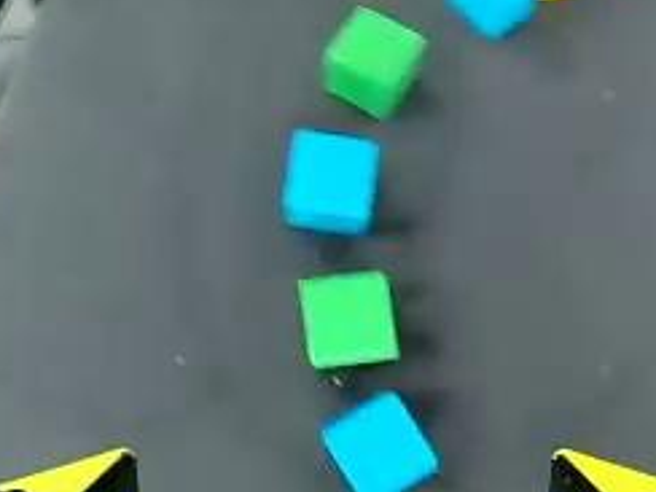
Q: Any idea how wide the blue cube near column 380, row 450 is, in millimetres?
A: 31 mm
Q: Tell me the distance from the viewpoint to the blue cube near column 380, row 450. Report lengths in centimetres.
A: 18.6 cm
